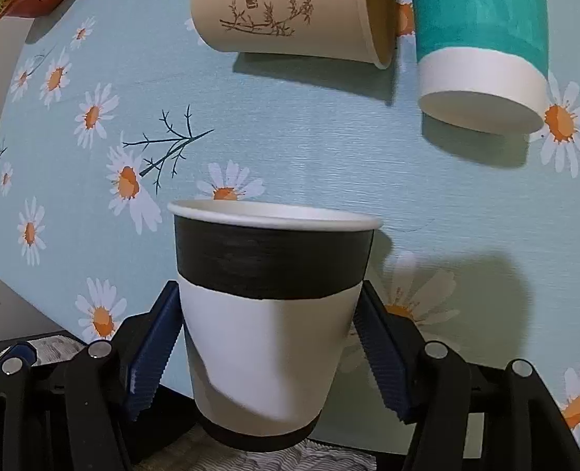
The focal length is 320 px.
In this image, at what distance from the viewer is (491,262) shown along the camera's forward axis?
0.407ft

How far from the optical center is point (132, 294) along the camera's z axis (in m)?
0.18

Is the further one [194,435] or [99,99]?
[194,435]

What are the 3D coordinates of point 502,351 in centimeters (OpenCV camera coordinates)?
(10.1, 5.7, 12.1)

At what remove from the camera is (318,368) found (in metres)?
0.10

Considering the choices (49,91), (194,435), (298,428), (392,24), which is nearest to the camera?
(298,428)

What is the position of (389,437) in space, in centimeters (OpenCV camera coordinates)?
(5.3, 10.5, 13.6)

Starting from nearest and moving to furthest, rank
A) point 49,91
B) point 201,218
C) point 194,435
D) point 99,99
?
point 201,218
point 99,99
point 49,91
point 194,435

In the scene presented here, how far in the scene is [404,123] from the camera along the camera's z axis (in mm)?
136

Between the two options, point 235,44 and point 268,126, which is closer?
point 235,44

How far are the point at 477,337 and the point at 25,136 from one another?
411 mm

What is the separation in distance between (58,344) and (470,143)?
72.8 cm

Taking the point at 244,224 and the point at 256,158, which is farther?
the point at 256,158

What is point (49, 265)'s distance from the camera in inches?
8.51

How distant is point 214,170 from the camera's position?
16.6cm

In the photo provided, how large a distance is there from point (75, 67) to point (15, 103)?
0.15m

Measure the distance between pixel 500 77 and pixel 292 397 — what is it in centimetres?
12.4

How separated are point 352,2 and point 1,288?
822 mm

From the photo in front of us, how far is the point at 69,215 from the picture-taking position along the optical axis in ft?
0.68

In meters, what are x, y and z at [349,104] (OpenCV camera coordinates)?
(0.030, -0.063, 0.144)

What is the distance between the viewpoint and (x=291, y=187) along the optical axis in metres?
0.15

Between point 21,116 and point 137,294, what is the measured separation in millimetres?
275

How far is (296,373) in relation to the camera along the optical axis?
9.6 cm
